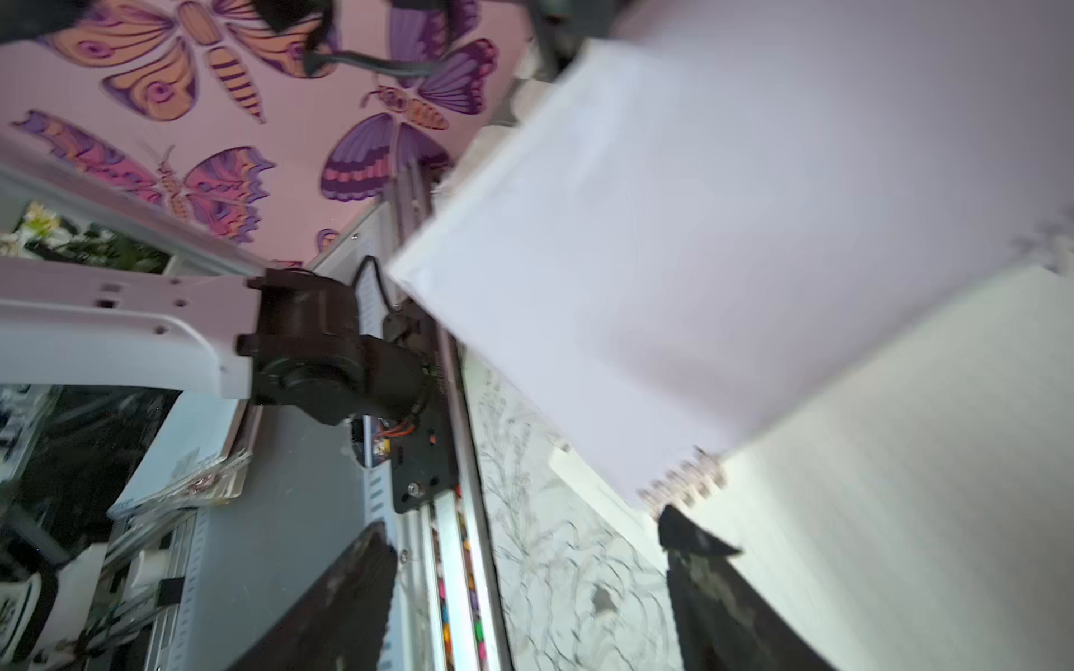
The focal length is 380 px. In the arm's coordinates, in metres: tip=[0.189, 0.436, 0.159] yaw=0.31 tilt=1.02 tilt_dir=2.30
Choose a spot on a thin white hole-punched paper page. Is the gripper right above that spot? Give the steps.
Thin white hole-punched paper page: at (777, 169)
Where the gripper would land: (680, 531)
Gap right in the picture ~ 0.076 m
Gap up in the picture ~ 0.109 m
Picture right, in the arm's axes = (cos(yaw), sin(yaw)) = (cos(0.31), sin(0.31)) = (0.952, 0.305)
Picture up, in the arm's axes = (-sin(yaw), cos(yaw)) = (-0.305, 0.952)
Move = gap right * picture right + gap up * picture up = 0.076 * (0.952, 0.305) + 0.109 * (-0.305, 0.952) = (0.039, 0.127) m
New position = tip + move = (0.189, 0.436) + (0.039, 0.127) = (0.228, 0.563) m
Length of the move = sqrt(0.039**2 + 0.127**2) = 0.133 m
Lined up (within 0.02 m)? 0.133 >= 0.02, so no
